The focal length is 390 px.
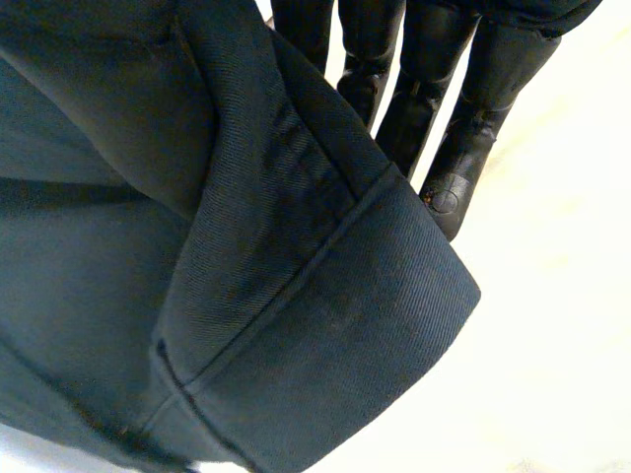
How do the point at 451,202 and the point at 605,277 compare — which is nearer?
the point at 451,202

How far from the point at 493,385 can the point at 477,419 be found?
2.19 inches

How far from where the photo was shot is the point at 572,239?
57.0 centimetres

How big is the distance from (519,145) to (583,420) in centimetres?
41.2

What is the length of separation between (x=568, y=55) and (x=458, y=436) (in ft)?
2.05

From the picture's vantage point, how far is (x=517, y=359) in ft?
1.87

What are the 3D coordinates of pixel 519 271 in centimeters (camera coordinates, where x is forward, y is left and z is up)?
(59.1, -31.7, -5.9)

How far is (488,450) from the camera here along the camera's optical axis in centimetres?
56.3

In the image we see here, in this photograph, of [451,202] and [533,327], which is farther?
[533,327]

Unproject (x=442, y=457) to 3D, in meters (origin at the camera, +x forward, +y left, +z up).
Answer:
(0.587, -0.198, -0.342)

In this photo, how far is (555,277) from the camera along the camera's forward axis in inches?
22.43

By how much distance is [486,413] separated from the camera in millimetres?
573

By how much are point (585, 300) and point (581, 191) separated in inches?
6.33

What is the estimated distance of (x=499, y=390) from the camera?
572 mm

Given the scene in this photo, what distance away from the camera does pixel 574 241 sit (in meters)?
0.57

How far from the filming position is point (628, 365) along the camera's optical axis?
516 millimetres

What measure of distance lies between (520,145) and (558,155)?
57mm

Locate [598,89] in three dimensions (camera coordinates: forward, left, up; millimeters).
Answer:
(592, -441, 222)

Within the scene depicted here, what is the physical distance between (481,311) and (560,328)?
0.11 meters

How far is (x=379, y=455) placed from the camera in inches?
24.61
